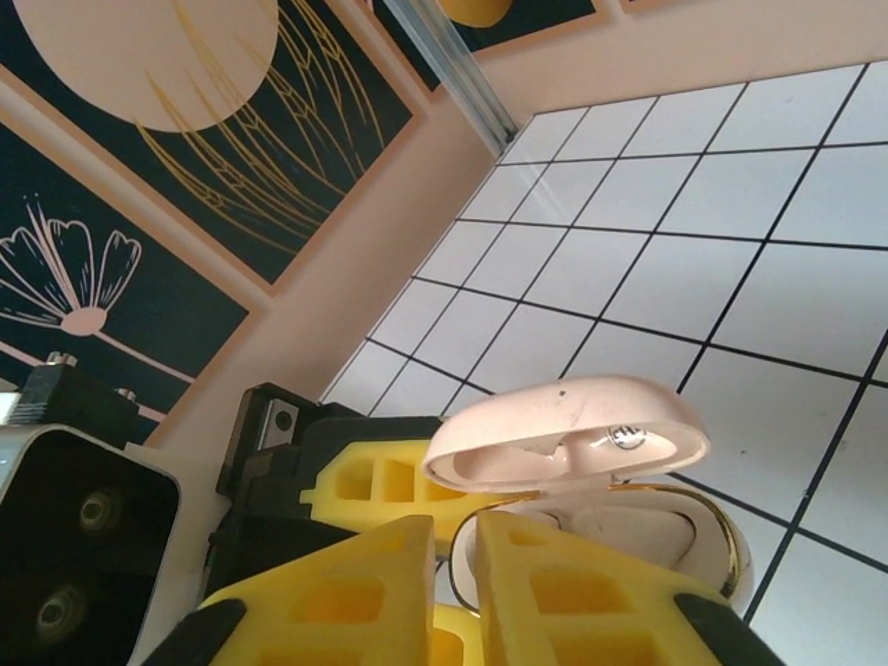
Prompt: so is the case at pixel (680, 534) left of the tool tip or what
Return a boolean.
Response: False

